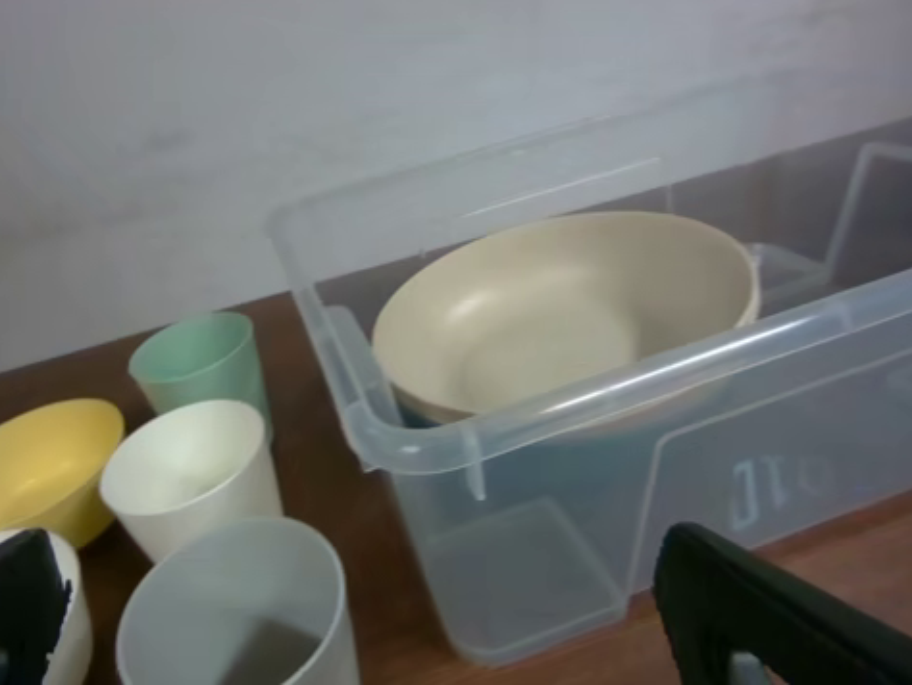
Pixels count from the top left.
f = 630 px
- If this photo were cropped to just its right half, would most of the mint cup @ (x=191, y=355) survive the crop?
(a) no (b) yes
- (a) no
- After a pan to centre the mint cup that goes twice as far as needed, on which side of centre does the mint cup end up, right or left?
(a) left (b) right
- (b) right
